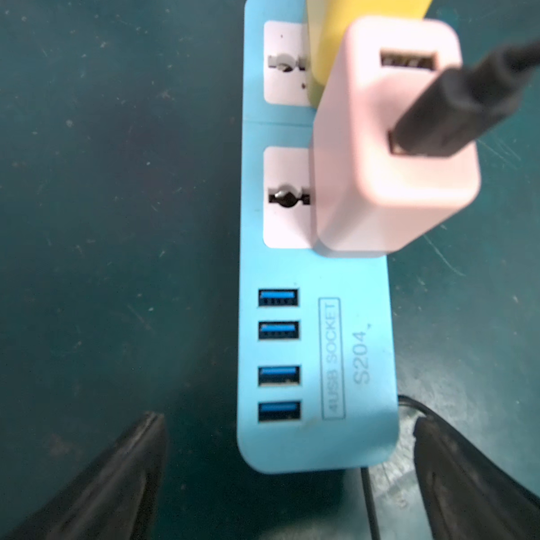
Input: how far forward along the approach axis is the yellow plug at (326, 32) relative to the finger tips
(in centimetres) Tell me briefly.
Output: Approximately 4.1 centimetres.
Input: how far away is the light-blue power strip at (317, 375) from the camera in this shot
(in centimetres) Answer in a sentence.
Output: The camera is 8.8 centimetres from the light-blue power strip at (317, 375).
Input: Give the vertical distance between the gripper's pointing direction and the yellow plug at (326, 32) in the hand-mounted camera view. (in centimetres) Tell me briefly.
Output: Target offset 10.4 centimetres up.
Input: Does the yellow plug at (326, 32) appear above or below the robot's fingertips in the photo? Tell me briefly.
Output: The yellow plug at (326, 32) appears above the robot's fingertips in the photo.
